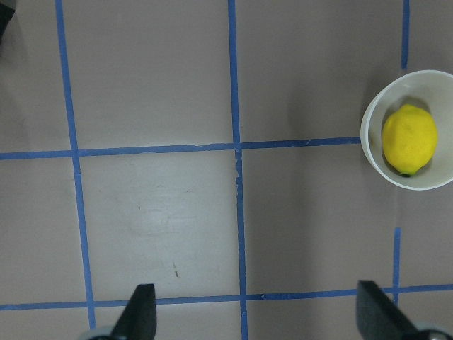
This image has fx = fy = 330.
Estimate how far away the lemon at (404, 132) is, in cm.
42.9
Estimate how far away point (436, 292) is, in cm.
51.8
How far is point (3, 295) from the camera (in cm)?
51.3
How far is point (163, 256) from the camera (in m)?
0.506
